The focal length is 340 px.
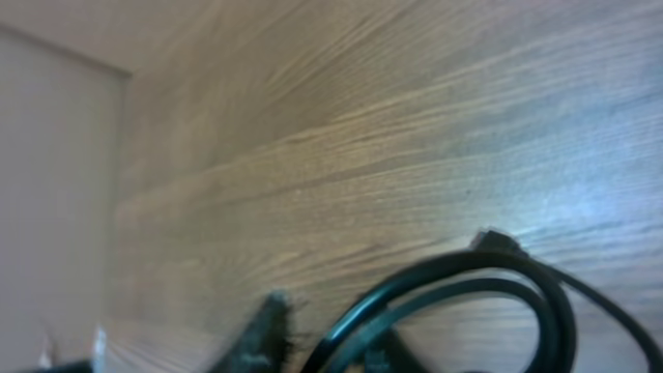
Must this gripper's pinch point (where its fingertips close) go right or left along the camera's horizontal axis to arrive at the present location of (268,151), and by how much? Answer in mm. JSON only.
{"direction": "left", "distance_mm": 91}

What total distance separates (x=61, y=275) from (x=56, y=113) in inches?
16.20

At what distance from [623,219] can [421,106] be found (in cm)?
19.7

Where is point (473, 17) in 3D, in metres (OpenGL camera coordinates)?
(0.146, 0.169, -0.335)

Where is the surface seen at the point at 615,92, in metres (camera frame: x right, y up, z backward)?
(0.220, 0.070, -0.254)

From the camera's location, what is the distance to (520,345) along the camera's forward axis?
0.271m

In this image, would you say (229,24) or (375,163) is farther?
(229,24)

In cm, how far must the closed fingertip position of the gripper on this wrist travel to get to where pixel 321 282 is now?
32.7

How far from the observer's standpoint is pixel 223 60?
2.101ft

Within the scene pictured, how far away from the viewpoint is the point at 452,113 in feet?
1.100

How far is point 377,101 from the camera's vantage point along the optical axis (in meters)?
0.397

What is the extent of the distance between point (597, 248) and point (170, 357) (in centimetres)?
66.6

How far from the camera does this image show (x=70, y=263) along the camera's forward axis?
82.0 cm

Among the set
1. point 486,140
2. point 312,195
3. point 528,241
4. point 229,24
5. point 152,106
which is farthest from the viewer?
point 152,106

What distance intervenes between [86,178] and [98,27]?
382 mm

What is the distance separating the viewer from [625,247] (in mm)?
239

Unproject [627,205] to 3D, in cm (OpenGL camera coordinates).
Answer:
(21.6, -1.5, -24.1)

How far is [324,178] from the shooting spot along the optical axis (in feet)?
1.418

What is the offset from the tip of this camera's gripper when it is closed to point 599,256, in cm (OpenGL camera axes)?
(20.1, -1.9, -15.2)

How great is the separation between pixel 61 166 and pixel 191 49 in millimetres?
467

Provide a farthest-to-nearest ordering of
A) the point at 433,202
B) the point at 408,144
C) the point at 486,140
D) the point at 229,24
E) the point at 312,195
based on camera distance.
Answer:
1. the point at 229,24
2. the point at 312,195
3. the point at 408,144
4. the point at 433,202
5. the point at 486,140

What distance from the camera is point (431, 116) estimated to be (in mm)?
350

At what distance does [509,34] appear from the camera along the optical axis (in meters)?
0.311

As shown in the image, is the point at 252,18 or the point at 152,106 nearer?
the point at 252,18

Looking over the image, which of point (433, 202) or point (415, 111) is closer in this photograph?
point (433, 202)

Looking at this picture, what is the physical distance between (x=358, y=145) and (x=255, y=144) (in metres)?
0.203

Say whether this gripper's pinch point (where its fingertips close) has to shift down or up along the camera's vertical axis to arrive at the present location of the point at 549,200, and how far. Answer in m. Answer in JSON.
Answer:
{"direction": "up", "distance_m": 0.022}
